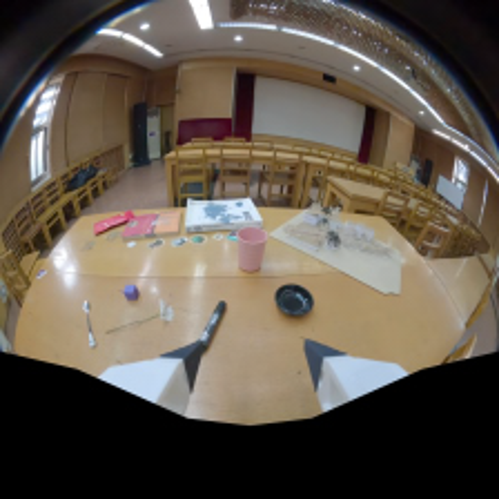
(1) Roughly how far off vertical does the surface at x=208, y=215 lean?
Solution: Approximately 89 deg.
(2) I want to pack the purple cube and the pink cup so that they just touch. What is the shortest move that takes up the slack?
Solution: Approximately 28cm.
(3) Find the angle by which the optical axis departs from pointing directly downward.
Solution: Approximately 53 deg.
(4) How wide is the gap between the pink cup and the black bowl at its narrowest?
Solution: Approximately 9cm.
